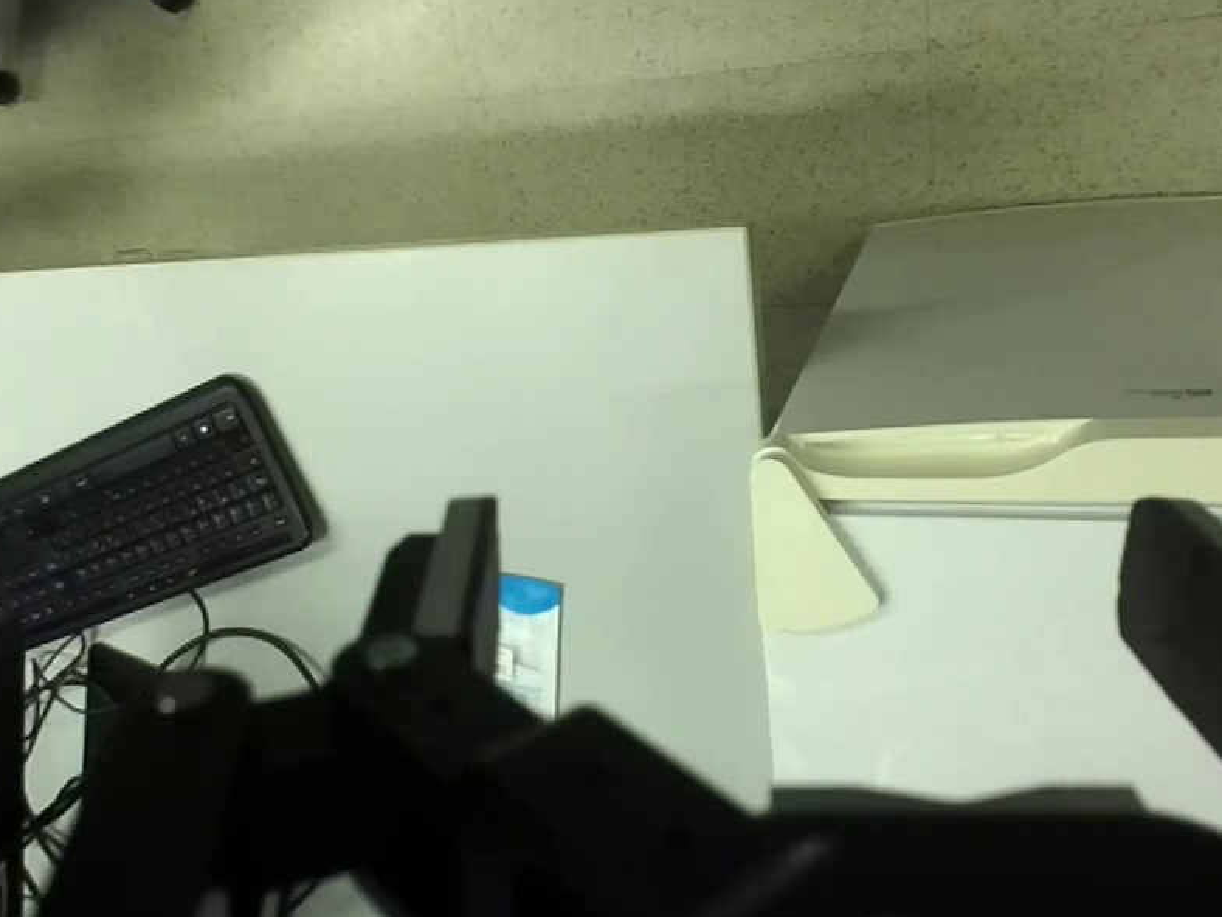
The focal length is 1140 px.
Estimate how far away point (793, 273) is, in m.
1.53
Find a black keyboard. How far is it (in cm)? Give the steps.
Pixel: (118, 508)
Opposite edges: (75, 444), (151, 606)
Apparent size = sqrt((151 - 75)**2 + (606 - 444)**2) = 179 px
Actual size ~ 16.8 cm
Depth = focal length * actual size / apparent size = 1140 * 16.8 / 179 = 107.0 cm
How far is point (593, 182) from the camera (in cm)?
158.7
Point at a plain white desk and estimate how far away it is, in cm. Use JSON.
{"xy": [597, 354], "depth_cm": 84.2}
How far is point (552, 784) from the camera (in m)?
0.09
